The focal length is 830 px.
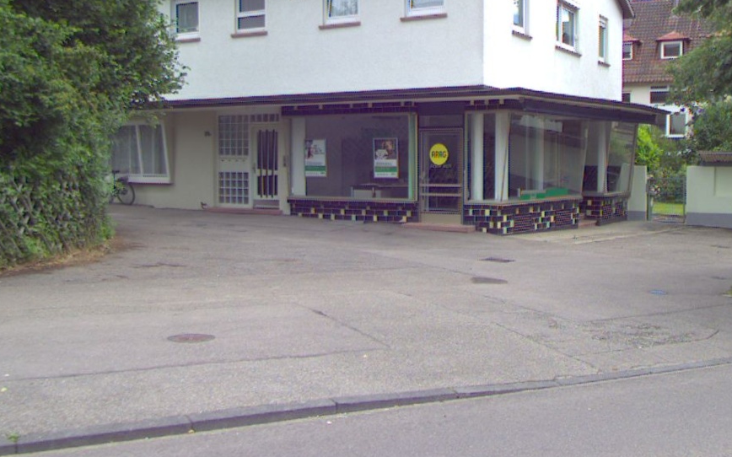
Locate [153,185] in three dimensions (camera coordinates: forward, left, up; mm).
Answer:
(22622, 5826, 1161)

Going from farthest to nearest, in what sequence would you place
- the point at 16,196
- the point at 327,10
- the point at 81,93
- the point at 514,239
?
the point at 327,10
the point at 514,239
the point at 81,93
the point at 16,196

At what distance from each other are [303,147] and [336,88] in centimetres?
219

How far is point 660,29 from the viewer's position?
4761cm

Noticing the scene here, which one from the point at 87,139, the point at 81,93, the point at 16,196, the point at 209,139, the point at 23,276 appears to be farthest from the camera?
the point at 209,139

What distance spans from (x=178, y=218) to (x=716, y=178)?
1458 centimetres

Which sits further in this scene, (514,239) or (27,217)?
(514,239)

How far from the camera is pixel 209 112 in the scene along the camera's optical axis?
21.5m

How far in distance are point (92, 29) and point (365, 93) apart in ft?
19.1

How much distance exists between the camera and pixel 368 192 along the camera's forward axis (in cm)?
1897

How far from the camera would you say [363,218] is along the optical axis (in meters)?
18.5

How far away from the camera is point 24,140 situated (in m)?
11.5

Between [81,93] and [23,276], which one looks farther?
[81,93]

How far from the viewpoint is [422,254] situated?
43.6ft

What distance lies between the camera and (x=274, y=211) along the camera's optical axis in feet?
64.9

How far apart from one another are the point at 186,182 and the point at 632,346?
16079mm

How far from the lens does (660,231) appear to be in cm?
1839

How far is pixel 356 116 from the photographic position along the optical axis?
2322cm

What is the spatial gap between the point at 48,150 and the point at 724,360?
9.17 meters

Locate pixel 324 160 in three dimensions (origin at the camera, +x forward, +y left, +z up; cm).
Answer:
(2190, 112, 174)

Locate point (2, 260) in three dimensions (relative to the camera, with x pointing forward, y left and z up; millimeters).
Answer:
(10593, 4636, -383)

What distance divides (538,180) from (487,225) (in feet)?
13.5
